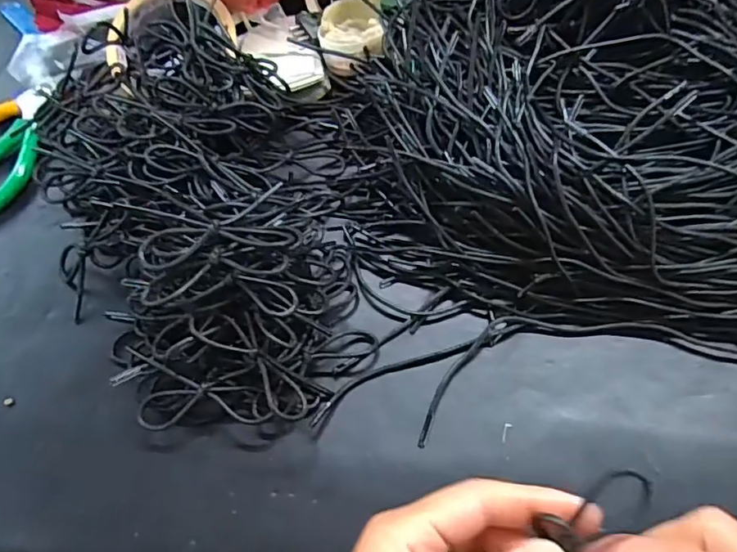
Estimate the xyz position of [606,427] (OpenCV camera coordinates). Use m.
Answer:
(0.119, 0.076, 0.270)

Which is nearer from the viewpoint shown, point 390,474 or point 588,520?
point 588,520

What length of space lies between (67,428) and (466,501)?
0.716ft

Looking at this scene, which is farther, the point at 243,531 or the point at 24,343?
the point at 24,343

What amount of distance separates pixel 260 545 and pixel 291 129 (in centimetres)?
25.1

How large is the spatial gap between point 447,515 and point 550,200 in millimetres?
166

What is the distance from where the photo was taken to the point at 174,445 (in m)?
0.281

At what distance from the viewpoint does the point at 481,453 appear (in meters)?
0.268

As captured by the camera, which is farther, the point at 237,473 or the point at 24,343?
the point at 24,343

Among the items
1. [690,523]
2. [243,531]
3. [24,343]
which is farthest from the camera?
[24,343]

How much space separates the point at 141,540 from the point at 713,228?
32.5 centimetres

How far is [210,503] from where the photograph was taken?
0.268 metres

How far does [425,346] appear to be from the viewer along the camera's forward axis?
299 mm

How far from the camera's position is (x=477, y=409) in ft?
0.916

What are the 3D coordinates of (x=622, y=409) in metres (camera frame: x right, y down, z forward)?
(0.130, 0.068, 0.275)

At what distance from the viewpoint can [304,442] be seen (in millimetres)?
278

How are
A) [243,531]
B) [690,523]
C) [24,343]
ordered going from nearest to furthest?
[690,523] < [243,531] < [24,343]

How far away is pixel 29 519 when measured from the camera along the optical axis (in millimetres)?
276

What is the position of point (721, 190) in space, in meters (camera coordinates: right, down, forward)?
(0.189, -0.046, 0.287)

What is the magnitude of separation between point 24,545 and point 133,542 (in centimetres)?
5.6

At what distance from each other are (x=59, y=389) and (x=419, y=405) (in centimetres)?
19.7

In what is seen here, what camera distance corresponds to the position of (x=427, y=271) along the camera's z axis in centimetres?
31.6

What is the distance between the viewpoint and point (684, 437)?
266 millimetres
